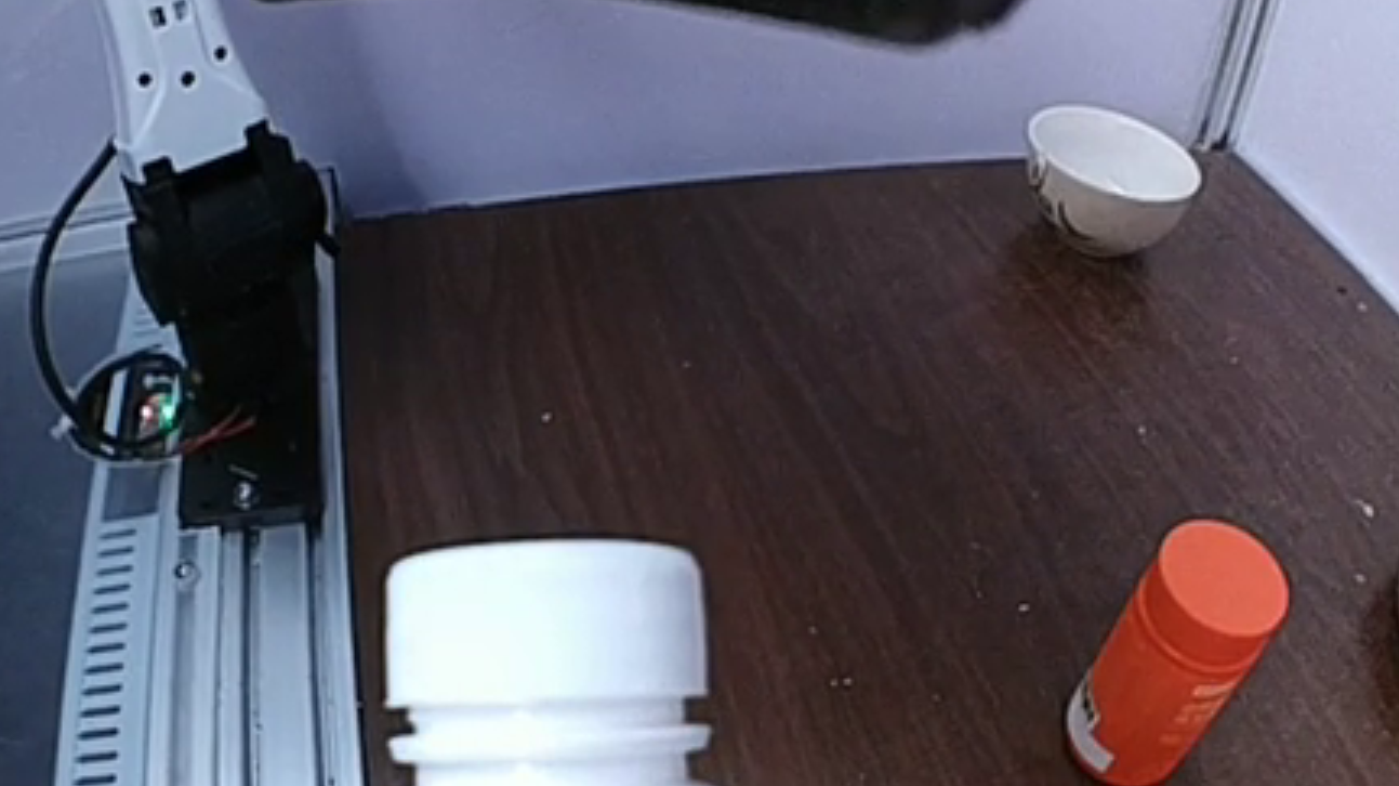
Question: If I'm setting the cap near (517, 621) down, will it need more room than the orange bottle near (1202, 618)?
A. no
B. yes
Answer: A. no

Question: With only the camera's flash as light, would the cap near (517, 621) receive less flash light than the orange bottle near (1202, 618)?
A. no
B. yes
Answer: A. no

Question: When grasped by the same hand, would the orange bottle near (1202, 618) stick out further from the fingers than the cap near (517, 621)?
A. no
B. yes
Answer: B. yes

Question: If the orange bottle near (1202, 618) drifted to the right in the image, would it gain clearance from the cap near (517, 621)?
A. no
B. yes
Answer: B. yes

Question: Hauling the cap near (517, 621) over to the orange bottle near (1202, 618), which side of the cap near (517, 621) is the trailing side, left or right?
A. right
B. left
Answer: B. left

